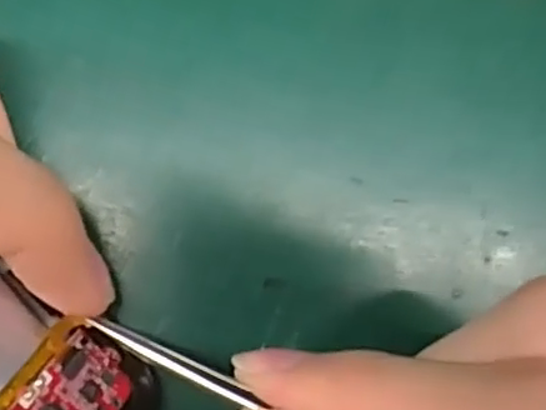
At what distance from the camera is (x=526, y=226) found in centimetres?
27.3

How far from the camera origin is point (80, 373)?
125 mm

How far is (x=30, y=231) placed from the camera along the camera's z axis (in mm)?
105

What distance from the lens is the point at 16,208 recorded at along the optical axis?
0.102 metres

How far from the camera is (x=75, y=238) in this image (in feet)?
0.375

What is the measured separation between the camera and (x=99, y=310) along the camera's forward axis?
126mm

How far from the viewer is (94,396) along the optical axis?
12.5 cm

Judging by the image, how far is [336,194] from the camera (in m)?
0.319

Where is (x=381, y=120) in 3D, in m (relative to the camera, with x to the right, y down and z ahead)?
(0.045, -0.035, 0.312)

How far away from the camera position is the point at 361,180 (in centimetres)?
31.7
